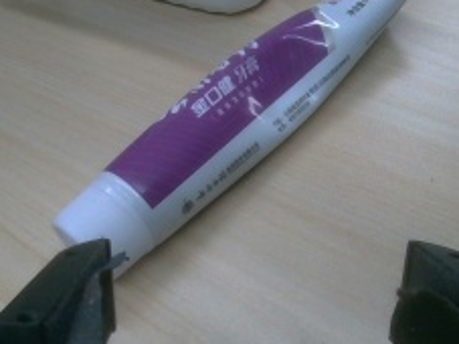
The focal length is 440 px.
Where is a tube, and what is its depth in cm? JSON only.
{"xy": [239, 114], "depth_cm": 15.2}
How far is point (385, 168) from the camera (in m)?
0.16
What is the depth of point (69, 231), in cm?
12.9
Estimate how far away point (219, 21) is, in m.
0.23
